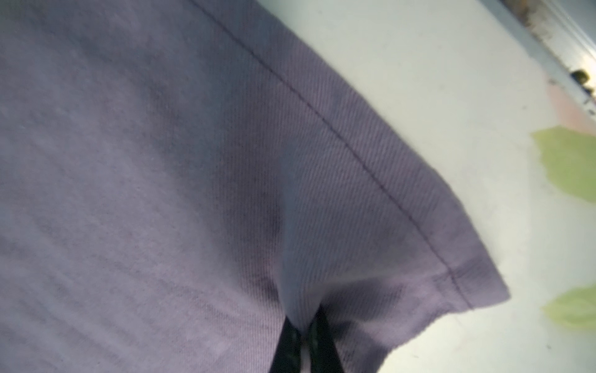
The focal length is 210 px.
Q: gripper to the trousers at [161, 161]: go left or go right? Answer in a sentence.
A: The trousers at [161, 161] lie to the gripper's left.
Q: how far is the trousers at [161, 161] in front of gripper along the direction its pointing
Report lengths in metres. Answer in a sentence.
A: The forward offset of the trousers at [161, 161] from the gripper's fingertips along the gripper's pointing direction is 0.026 m.
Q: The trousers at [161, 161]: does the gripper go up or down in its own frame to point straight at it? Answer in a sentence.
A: To aim directly at the trousers at [161, 161], the end effector must shift, in its own frame, up.
